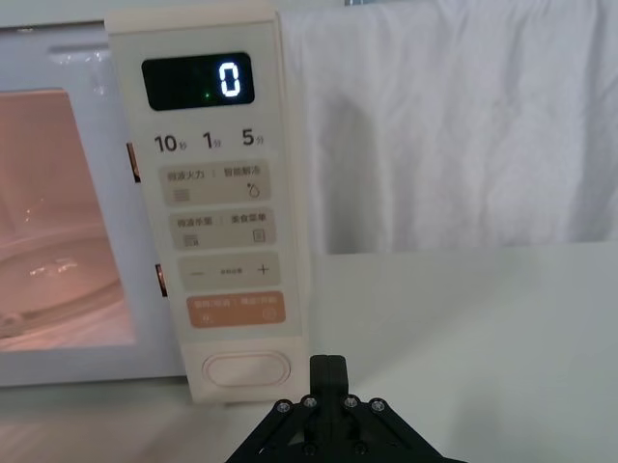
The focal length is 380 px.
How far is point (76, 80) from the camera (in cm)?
18.5
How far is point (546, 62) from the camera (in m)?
0.484
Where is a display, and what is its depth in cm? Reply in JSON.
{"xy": [198, 79], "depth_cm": 18.5}
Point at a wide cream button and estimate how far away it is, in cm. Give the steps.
Location: (248, 368)
Endpoints: (205, 372), (290, 366)
Apparent size = sqrt((290 - 205)^2 + (372 - 366)^2) = 85 px
Physical size: about 5.7 cm
Depth = focal length * physical size / apparent size = 380 * 5.7 / 85 = 25.5 cm
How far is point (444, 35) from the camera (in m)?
0.478
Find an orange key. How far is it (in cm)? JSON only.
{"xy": [237, 309], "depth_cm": 23.4}
